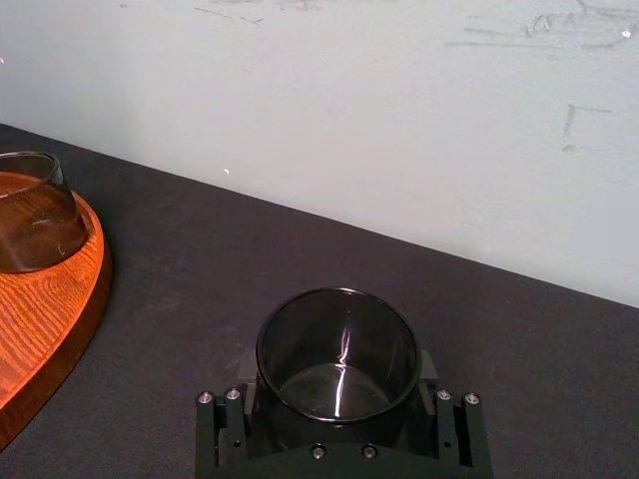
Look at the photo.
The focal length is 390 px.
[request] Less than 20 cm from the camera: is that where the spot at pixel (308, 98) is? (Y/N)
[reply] N
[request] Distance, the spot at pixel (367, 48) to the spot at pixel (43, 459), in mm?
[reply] I'd say 298 mm.
